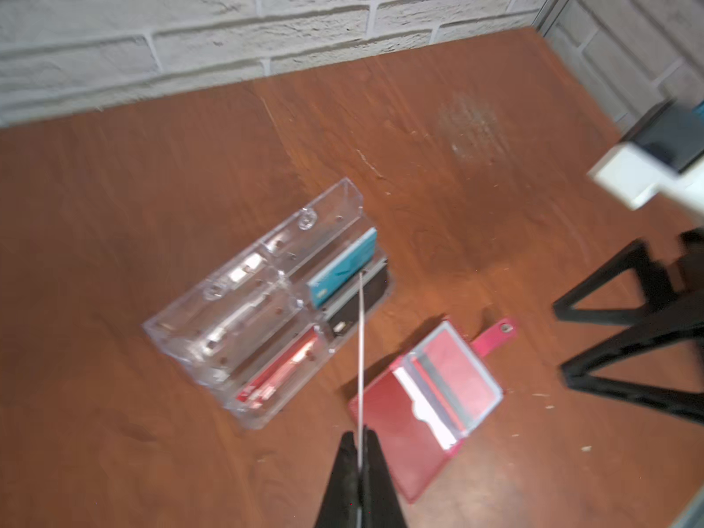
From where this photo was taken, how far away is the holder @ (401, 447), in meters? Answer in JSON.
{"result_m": 0.279}

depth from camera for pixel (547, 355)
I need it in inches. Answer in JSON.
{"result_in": 14.2}

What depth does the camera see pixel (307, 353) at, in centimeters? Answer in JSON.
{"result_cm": 30.6}

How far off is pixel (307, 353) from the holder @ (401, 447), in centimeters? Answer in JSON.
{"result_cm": 12.6}

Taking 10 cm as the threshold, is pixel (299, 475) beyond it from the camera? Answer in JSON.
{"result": true}

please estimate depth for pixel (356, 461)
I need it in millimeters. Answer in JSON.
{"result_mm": 76}

